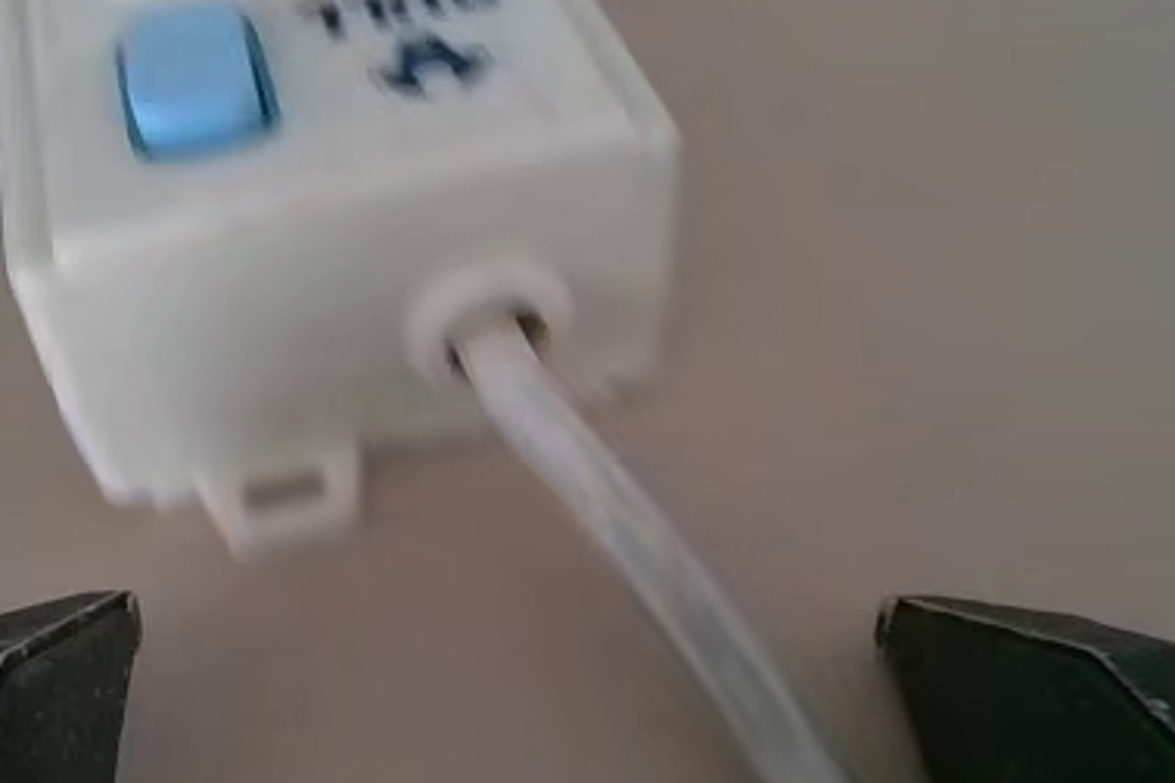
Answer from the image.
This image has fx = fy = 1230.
Please tell me the depth of the blue switch as seen from the camera. (in centimeters) No need to be exact. Answer: 10
In this image, is the blue switch narrower than 3 centimeters? Answer: yes
